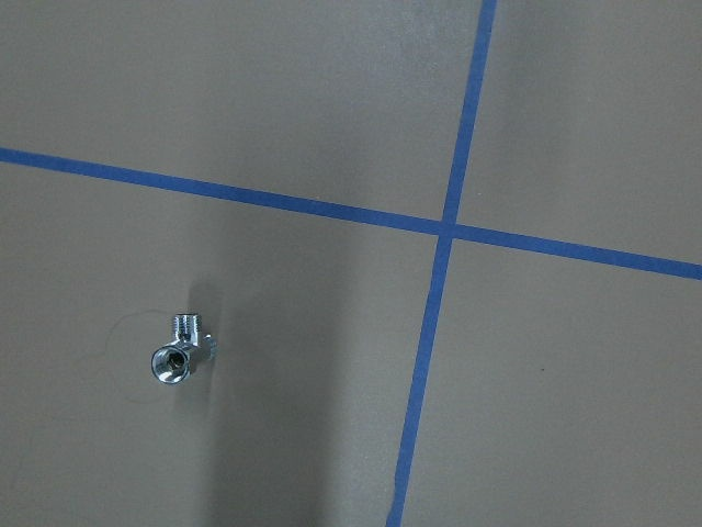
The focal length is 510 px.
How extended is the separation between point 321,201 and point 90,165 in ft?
0.568

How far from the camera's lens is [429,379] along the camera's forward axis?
35.6cm

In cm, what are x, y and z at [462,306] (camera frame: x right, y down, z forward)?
(7.8, 3.2, 35.3)

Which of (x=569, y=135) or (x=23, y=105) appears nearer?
(x=569, y=135)

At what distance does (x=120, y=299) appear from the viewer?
37.1 cm

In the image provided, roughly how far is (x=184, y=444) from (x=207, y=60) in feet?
0.913

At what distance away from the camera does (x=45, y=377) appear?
1.238 feet

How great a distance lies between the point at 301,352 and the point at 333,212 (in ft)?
0.338

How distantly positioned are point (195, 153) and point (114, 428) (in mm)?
212

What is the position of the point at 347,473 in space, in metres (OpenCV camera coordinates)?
(-0.003, 0.152, 0.362)

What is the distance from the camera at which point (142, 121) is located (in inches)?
14.44

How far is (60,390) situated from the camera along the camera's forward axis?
377 mm

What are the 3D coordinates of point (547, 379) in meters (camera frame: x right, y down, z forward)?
(0.136, 0.082, 0.350)

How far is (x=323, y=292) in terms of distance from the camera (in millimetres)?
360

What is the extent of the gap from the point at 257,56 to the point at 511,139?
188 mm

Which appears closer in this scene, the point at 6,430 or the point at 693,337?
the point at 693,337

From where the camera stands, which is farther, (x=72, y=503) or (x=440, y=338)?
(x=72, y=503)

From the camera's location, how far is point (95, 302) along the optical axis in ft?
1.223

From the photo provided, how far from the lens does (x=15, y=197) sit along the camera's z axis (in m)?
0.376

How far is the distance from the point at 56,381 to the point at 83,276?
0.269 feet

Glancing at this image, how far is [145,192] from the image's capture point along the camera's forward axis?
0.368 m
